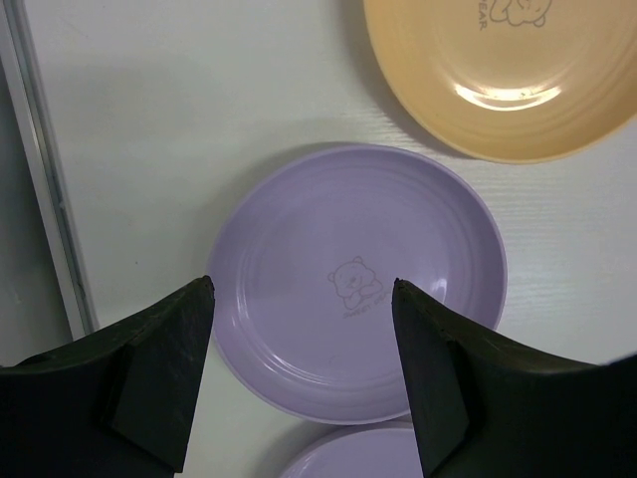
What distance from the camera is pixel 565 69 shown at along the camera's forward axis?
0.24m

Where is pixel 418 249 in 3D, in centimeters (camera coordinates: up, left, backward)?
(-0.7, -6.6, -27.0)

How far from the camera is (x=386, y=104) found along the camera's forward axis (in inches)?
9.58

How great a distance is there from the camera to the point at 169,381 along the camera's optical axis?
0.10m

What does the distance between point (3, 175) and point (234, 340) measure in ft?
0.66

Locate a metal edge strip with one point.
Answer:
[40, 179]

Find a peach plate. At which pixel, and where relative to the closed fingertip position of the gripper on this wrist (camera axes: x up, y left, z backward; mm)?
(508, 70), offset (123, -121, -89)

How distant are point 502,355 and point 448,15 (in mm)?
219

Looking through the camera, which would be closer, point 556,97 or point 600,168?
point 556,97

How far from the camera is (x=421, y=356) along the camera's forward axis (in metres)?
0.11

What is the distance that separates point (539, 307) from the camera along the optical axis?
11.54 inches

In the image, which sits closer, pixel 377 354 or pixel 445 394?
pixel 445 394

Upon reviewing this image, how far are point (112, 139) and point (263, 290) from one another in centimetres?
13.4

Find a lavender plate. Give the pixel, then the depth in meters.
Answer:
(358, 280), 0.273 meters

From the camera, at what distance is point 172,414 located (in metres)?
0.10

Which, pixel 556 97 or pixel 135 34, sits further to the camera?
pixel 556 97

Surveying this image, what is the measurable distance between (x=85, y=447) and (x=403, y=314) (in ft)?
0.30

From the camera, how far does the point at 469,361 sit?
0.249 feet

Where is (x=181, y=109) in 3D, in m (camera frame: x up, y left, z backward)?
(0.079, 0.086, -0.236)

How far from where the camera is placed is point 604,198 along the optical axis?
271 millimetres
